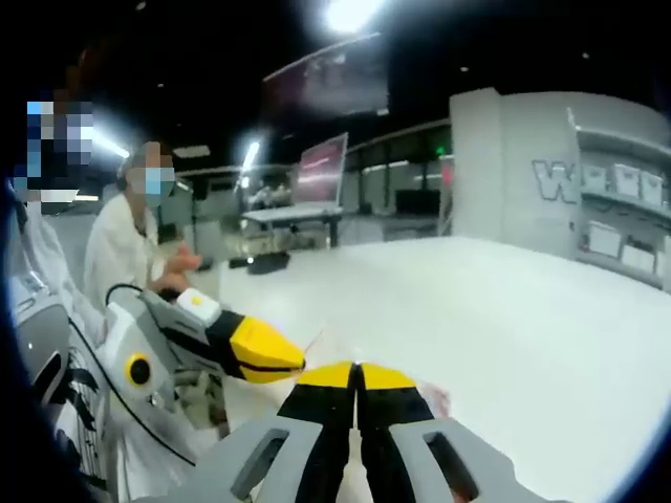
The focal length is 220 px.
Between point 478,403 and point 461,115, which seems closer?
point 478,403

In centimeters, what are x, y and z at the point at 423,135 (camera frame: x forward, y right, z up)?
(332.0, 129.2, 217.7)

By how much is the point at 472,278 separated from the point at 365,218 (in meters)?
2.142

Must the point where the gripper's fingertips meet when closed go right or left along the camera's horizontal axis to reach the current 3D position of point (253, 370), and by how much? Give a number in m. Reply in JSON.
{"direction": "left", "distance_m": 0.071}

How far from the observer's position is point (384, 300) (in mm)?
364

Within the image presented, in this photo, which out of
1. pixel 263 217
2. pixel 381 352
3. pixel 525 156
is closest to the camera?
pixel 381 352

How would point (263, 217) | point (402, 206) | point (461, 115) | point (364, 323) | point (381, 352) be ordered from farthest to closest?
1. point (402, 206)
2. point (461, 115)
3. point (263, 217)
4. point (364, 323)
5. point (381, 352)

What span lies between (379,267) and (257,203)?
14.293ft

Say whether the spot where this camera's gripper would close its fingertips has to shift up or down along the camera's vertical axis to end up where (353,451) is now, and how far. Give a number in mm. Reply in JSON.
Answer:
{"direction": "down", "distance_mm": 73}

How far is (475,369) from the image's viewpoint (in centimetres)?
18.3

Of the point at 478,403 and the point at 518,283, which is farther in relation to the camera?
the point at 518,283

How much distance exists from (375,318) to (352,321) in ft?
0.110

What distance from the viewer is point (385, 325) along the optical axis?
0.930ft

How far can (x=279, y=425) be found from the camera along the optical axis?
5.2 cm

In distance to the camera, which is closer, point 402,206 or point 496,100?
point 496,100

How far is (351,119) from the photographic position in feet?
2.027

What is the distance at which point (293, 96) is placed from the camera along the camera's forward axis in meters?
0.679

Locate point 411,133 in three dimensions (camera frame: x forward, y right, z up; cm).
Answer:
(348.9, 113.5, 230.5)

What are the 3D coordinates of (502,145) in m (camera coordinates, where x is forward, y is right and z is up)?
(2.081, 1.976, 1.478)

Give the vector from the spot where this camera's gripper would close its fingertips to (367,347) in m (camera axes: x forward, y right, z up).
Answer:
(0.109, 0.009, -0.043)

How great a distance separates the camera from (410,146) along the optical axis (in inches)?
139.31

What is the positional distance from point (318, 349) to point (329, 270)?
0.994 ft

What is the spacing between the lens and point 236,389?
0.519 feet

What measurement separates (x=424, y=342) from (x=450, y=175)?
3.191m

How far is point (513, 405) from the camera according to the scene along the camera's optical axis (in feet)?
0.405

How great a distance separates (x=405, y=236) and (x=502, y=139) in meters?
1.908

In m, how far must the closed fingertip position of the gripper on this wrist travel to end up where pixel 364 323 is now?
0.165
